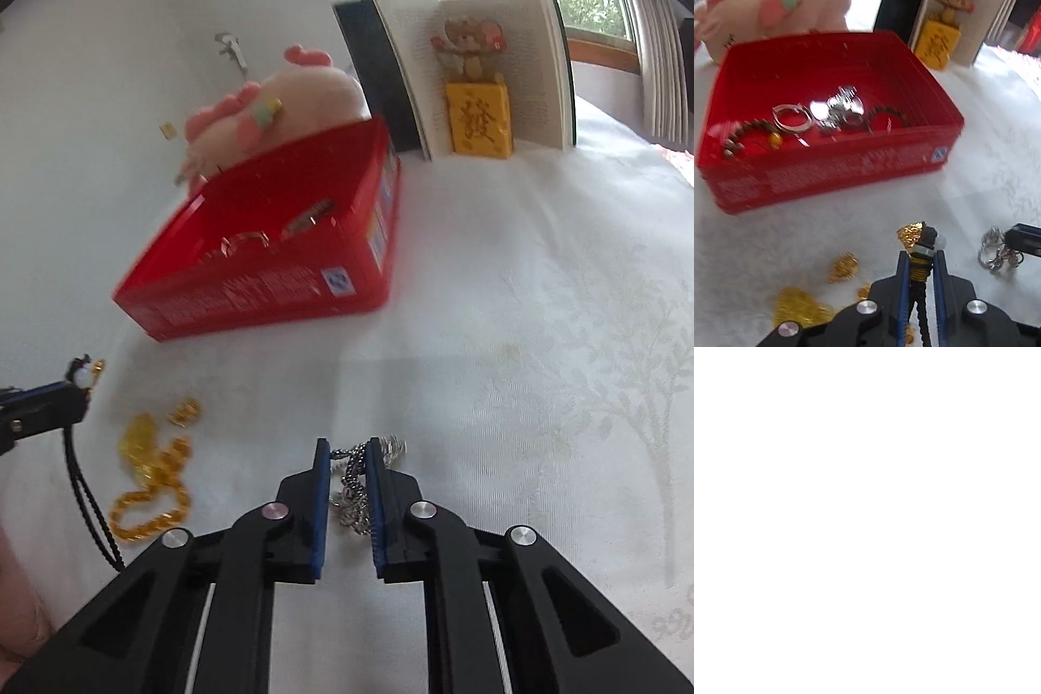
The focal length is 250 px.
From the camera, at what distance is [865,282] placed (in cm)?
19.3

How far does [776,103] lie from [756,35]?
5.60 inches

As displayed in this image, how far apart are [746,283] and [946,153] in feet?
0.746

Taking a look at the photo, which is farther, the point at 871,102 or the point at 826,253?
the point at 871,102

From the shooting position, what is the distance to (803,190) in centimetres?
22.7

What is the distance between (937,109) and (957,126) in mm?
60

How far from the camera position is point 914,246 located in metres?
0.115

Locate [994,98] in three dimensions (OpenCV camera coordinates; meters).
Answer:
(0.221, -0.141, 0.402)

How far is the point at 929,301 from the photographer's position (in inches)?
7.44

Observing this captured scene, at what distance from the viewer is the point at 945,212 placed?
242mm

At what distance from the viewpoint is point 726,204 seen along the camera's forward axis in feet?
0.663

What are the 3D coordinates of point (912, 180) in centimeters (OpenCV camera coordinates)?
(4.7, 0.8, 26.3)

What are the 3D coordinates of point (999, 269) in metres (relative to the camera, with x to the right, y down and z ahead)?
(0.124, 0.092, 0.207)

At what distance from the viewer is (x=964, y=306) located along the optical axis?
2.76 inches

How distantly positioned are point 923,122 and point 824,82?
0.158m

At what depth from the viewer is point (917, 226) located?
4.99 inches

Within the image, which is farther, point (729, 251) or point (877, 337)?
point (729, 251)

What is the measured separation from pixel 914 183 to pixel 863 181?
0.055m

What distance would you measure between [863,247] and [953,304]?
0.143 metres

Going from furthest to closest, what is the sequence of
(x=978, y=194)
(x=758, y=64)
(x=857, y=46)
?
(x=857, y=46)
(x=758, y=64)
(x=978, y=194)

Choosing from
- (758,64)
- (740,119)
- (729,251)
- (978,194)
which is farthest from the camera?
(758,64)

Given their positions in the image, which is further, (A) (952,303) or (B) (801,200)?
(B) (801,200)

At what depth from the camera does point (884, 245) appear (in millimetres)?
215
